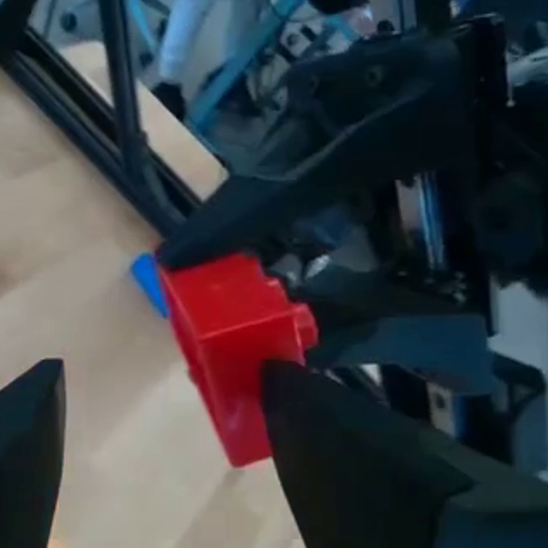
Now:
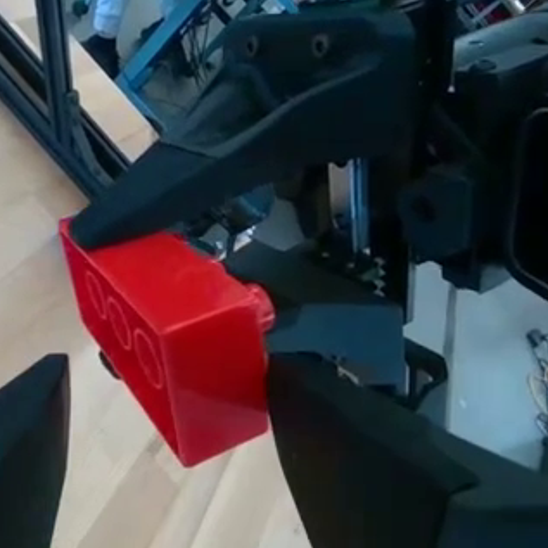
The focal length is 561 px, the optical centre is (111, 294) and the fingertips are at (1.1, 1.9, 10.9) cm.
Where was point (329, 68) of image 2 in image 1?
[385, 96]
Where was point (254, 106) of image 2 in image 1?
[317, 136]
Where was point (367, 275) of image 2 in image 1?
[445, 289]
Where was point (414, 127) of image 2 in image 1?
[475, 141]
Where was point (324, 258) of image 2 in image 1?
[401, 277]
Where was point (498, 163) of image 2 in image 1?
out of view
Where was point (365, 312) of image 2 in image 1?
[444, 322]
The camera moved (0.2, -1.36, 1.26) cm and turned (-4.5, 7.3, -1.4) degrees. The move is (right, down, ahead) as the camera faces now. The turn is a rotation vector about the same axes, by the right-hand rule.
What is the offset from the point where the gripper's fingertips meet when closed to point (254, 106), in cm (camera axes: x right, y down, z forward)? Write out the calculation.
In image 1: (317, 136)
Lens distortion: small
Corrected for the turn = (317, 136) rotated by (4.5, -7.3, 1.4) degrees = (247, 99)
Disparity in x = 247 - 254 = -7 px, too small to triangulate
Depth by eye: about 15.3 cm
Right of the camera = (x - centre x) * depth / focal length = (254 - 111) * 15.3 / 561 = 3.9 cm
Down from the camera = (y - centre y) * depth / focal length = (106 - 294) * 15.3 / 561 = -5.1 cm
From the fingertips = (right, down, depth) - fingertips = (3.9, -5.1, 15.3) - (1.1, 1.9, 10.9) = (2.8, -7.0, 4.4) cm
Between the fingers? no
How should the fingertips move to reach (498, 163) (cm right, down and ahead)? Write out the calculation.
In image 1: out of view, so can't triangulate
Depth by eye: about 14.4 cm
Right of the camera: about 10.1 cm
Down from the camera: about -3.4 cm
From the fingertips = (right, down, depth) - fingertips = (10.1, -3.4, 14.4) - (1.1, 1.9, 10.9) = (9.0, -5.3, 3.5) cm
Between the fingers? no
